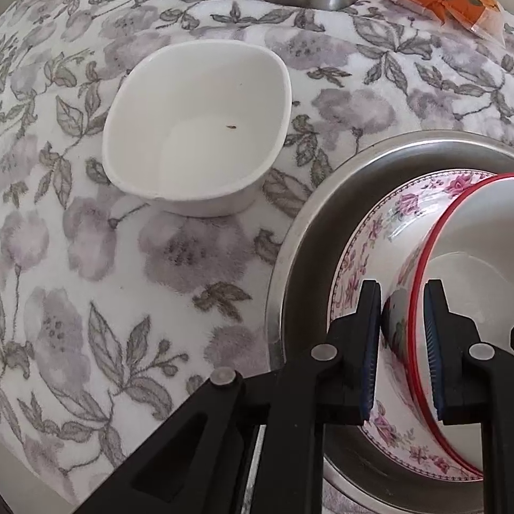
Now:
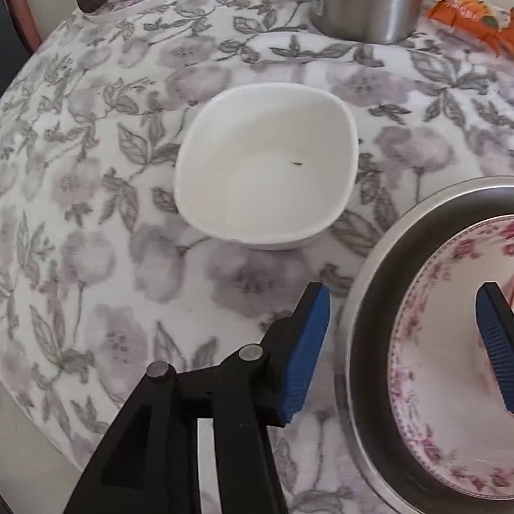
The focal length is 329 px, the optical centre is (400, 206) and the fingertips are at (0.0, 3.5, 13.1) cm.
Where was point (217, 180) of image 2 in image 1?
[149, 146]
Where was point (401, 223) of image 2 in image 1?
[333, 178]
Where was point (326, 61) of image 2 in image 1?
[266, 26]
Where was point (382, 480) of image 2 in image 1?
[333, 466]
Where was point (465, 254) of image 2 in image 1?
[407, 211]
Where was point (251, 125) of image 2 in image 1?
[184, 86]
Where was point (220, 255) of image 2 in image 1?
[152, 226]
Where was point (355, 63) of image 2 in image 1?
[295, 27]
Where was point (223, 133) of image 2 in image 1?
[154, 94]
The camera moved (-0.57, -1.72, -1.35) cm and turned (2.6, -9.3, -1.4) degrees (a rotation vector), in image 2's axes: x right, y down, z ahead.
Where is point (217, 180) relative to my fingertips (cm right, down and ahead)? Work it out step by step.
Same point in image 1: (149, 146)
Lens distortion: too large to triangulate
Depth: about 21.5 cm
Right of the camera: about -13.4 cm
Down from the camera: about -1.9 cm
From the fingertips = (right, down, depth) - fingertips = (-13.4, -1.9, 21.5) - (0.0, 3.5, 13.1) = (-13.4, -5.4, 8.4) cm
Between the fingers? no
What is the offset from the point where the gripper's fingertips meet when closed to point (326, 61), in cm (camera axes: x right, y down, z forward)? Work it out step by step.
Same point in image 1: (266, 26)
Lens distortion: too large to triangulate
Depth: about 27.8 cm
Right of the camera: about -6.8 cm
Down from the camera: about -13.3 cm
From the fingertips = (right, down, depth) - fingertips = (-6.8, -13.3, 27.8) - (0.0, 3.5, 13.1) = (-6.8, -16.8, 14.7) cm
Between the fingers? no
